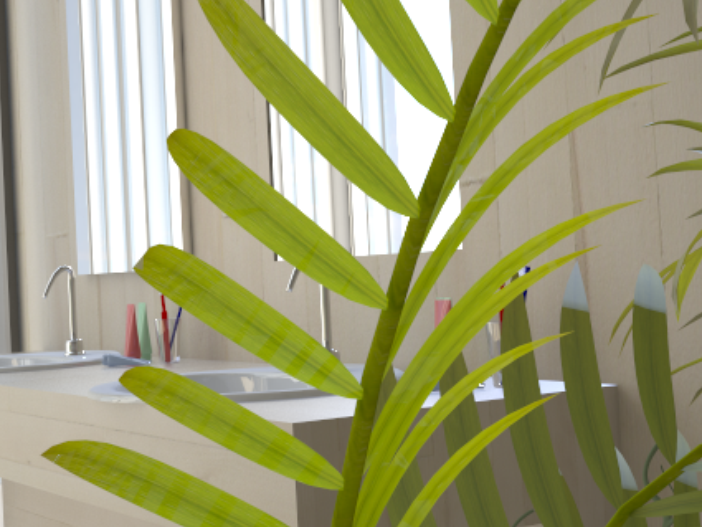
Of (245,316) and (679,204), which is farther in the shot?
(679,204)

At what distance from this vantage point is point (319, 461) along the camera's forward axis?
17.4 inches

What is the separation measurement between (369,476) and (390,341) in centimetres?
7

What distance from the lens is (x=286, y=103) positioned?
35cm

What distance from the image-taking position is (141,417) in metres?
2.22

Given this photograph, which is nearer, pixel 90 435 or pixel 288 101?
pixel 288 101

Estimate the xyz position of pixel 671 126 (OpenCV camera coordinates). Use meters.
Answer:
(0.43, -0.19, 1.97)

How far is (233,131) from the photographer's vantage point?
309cm

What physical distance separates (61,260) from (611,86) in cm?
226

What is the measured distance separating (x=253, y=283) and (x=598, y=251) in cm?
108

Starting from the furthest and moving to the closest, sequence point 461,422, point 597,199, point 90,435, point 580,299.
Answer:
point 90,435, point 597,199, point 580,299, point 461,422

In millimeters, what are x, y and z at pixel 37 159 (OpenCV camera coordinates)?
(-885, -294, 4134)

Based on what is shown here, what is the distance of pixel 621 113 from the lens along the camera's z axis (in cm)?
206

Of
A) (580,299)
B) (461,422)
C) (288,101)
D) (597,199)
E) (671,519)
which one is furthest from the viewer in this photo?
(597,199)

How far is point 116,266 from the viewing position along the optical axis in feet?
11.8

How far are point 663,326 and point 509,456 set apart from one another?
1.34m

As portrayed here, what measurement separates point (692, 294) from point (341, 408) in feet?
1.62

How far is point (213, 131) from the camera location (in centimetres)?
317

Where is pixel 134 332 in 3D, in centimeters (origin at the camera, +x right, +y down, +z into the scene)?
(-47, 15, 322)

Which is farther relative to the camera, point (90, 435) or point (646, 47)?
point (90, 435)

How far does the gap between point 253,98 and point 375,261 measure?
56 cm

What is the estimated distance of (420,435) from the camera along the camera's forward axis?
20.6 inches

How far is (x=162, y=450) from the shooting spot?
2155mm
